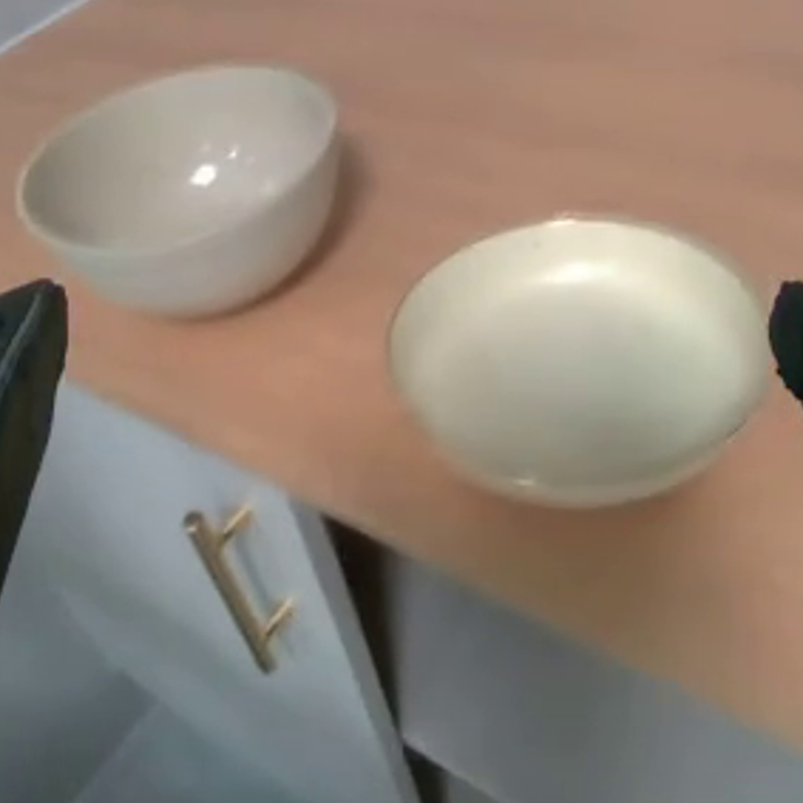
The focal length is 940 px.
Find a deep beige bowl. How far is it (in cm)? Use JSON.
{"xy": [180, 180], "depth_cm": 48.9}
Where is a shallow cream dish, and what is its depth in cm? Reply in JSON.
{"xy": [580, 353], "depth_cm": 37.0}
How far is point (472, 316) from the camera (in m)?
0.40
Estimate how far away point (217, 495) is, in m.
0.46
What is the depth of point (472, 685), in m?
0.65
